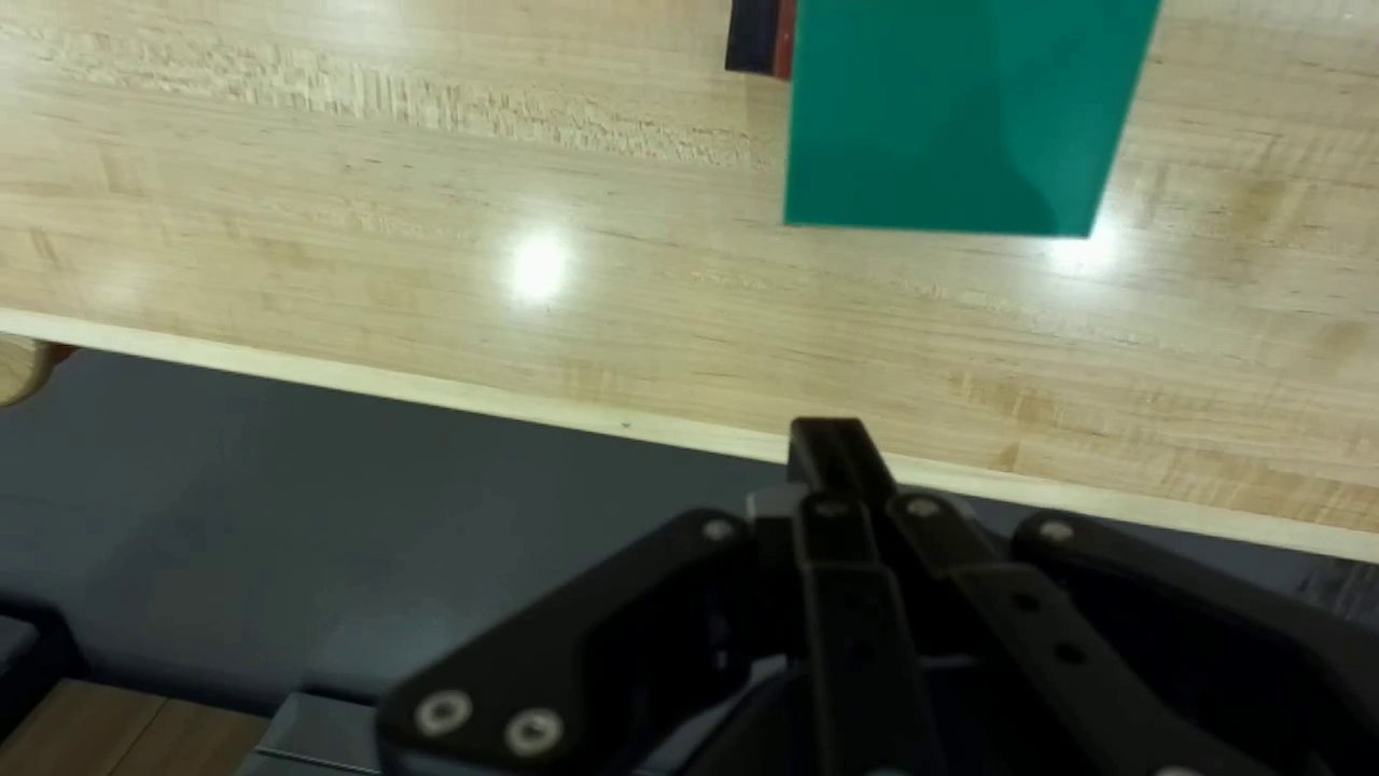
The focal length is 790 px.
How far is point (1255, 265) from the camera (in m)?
0.32
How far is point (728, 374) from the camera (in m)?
0.39
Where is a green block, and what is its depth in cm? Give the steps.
Position in the image: (959, 120)
Edge pixels: (791, 104), (1126, 119)
Apparent size = √((1126 - 791)² + (119 - 104)²) = 335 px
Real size ≈ 4.3 cm
Depth = focal length · real size / apparent size = 790 · 4.3 / 335 = 10.1 cm
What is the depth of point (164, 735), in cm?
224.8
